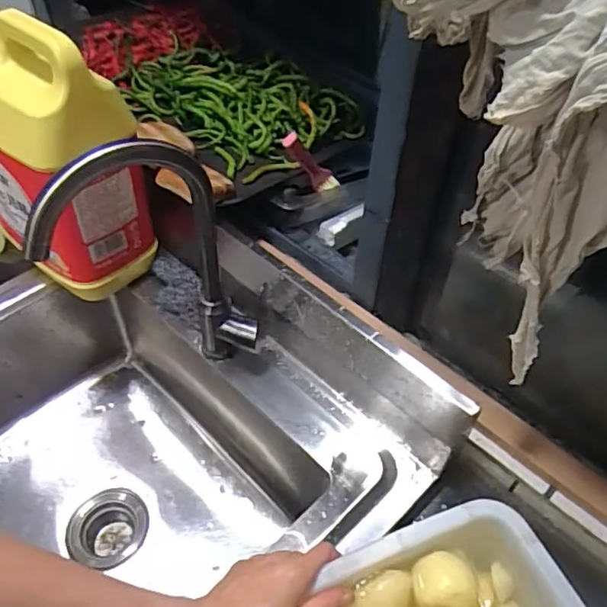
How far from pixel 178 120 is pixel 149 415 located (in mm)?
471

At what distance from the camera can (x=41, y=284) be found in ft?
2.73

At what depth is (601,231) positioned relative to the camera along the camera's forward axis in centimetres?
41.9

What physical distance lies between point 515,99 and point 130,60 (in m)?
0.71

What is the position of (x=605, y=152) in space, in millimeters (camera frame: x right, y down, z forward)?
(204, -102, 391)

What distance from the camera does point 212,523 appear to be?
0.85m

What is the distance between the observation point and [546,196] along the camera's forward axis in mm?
423

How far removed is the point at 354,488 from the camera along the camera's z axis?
661mm

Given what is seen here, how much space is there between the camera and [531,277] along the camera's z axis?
1.559ft

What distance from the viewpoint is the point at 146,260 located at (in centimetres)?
84.6

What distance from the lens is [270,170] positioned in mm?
815

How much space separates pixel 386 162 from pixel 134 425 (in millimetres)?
603

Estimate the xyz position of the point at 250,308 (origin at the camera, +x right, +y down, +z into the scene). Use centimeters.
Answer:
(-7.2, 0.7, 78.1)

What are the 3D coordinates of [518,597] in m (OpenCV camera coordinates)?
(0.190, 0.260, 0.512)

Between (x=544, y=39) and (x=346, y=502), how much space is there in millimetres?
484

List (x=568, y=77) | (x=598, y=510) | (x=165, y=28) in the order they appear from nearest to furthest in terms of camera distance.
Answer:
(x=568, y=77) < (x=598, y=510) < (x=165, y=28)

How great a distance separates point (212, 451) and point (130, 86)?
0.58 meters

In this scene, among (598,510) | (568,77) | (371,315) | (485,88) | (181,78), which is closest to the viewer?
(568,77)

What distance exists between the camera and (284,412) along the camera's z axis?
2.346 feet

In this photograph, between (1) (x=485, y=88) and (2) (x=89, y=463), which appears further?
(2) (x=89, y=463)

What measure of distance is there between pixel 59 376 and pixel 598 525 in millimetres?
804

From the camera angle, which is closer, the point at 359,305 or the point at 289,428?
the point at 289,428
